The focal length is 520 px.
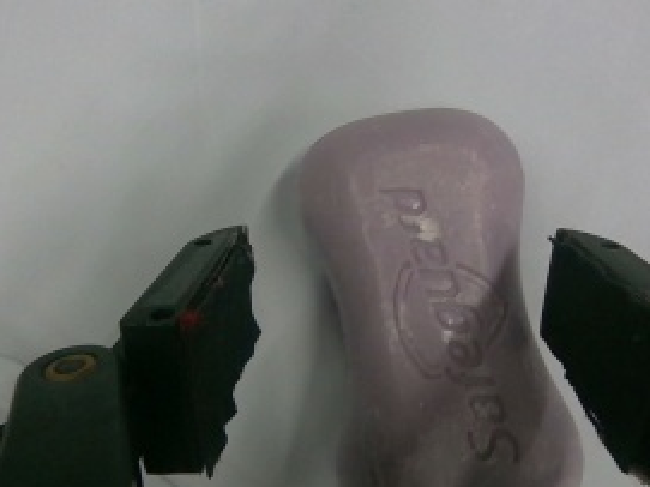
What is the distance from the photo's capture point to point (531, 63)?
0.141m

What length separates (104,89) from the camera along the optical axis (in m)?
0.147

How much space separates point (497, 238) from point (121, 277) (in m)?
0.095

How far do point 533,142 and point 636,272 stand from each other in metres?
0.067

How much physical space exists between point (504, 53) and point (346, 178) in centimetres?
6.8

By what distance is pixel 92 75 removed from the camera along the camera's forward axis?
148 millimetres

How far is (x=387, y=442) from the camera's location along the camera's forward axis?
0.099m

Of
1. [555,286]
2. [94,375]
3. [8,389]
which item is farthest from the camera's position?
[8,389]

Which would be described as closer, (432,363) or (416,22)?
(432,363)

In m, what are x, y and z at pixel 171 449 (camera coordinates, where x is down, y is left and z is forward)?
(0.029, 0.021, 0.073)

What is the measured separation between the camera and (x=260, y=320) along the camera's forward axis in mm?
134

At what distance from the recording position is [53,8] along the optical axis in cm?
15.2

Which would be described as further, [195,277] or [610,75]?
[610,75]

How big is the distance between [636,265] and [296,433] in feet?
0.283

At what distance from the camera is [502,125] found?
138mm

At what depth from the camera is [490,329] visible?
0.101 m

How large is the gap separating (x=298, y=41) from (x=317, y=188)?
0.181ft

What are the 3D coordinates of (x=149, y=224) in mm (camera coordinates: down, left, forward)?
(-5, 46, 140)

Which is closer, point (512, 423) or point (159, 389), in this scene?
point (159, 389)

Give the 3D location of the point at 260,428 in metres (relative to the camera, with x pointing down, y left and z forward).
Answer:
(0.046, 0.016, 0.129)

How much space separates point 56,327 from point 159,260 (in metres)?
0.031

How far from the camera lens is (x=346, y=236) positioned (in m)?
0.108

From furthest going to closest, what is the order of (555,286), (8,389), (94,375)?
(8,389)
(555,286)
(94,375)
